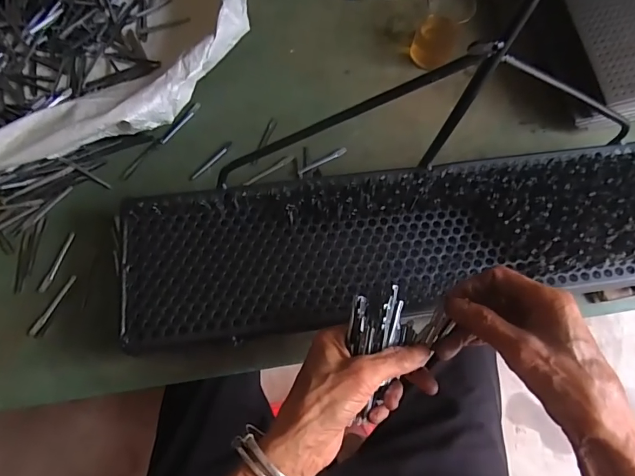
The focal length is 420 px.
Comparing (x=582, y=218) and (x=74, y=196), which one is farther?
(x=74, y=196)

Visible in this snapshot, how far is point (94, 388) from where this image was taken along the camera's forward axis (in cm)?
42.9

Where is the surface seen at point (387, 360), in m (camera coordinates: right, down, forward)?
(0.051, 0.091, 0.313)

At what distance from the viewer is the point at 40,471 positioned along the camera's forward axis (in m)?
0.908

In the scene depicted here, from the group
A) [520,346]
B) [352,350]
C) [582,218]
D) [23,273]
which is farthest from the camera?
[23,273]

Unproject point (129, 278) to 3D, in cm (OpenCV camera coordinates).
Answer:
(-17.2, 3.7, 38.8)

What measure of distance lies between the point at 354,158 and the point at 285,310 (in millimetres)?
213

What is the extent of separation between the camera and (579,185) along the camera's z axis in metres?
0.412

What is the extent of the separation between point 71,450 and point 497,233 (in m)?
0.988

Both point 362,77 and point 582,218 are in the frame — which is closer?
point 582,218

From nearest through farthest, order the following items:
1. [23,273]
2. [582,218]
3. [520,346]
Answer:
[520,346]
[582,218]
[23,273]

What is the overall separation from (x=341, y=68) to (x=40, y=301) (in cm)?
44.1

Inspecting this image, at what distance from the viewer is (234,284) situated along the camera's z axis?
394 mm

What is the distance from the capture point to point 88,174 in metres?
0.484

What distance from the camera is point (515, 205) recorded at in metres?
0.402

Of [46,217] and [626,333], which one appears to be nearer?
[46,217]

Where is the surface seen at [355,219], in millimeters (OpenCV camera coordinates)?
(37, -18, 413)

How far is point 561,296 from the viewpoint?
0.293m

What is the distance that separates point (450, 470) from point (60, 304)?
1.460 ft

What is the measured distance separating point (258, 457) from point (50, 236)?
34.4 centimetres

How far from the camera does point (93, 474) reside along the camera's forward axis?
0.919 metres

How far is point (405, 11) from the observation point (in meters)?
0.591

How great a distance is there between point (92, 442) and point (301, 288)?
818 millimetres
